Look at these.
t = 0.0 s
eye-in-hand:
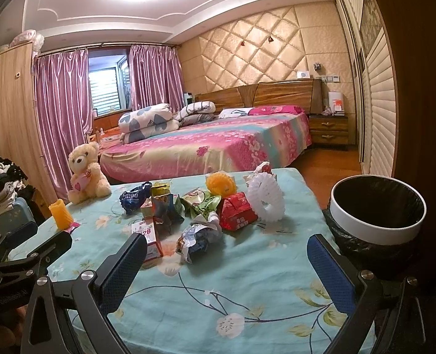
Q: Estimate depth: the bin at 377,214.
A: 282 mm
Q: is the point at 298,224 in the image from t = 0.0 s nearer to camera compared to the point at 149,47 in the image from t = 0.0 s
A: yep
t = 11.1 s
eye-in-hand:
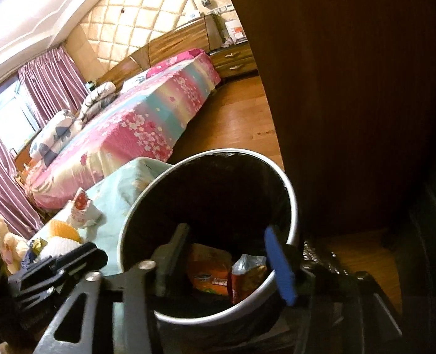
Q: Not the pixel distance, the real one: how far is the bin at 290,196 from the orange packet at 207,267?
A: 147 mm
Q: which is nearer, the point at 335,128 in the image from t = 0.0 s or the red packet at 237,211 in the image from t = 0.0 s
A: the red packet at 237,211 in the image from t = 0.0 s
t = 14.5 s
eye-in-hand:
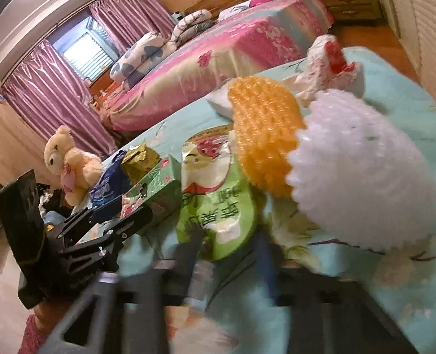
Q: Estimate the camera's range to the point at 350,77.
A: 96 mm
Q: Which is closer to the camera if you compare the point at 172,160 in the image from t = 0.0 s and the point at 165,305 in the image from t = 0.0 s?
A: the point at 165,305 in the image from t = 0.0 s
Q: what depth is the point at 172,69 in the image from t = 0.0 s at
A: 2867 mm
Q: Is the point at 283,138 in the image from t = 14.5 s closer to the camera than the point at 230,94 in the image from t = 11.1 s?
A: yep
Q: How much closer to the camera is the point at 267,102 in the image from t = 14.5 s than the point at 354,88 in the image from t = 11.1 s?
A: 120 mm
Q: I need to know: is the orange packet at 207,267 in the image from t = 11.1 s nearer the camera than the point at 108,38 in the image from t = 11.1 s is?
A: yep
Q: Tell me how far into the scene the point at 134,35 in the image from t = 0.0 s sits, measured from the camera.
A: 2094 mm
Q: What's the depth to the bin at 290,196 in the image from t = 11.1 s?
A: 135 mm
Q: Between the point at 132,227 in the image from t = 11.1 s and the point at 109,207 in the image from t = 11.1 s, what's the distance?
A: 115 mm
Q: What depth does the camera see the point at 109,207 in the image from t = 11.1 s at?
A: 277 mm
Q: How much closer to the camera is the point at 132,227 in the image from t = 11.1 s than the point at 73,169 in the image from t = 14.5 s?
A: 171 mm
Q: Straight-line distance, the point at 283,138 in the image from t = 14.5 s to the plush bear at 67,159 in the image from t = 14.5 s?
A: 479 mm
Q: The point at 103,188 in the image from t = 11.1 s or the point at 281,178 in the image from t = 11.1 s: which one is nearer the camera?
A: the point at 281,178 in the image from t = 11.1 s
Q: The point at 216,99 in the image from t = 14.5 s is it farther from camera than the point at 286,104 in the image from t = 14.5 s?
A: yep
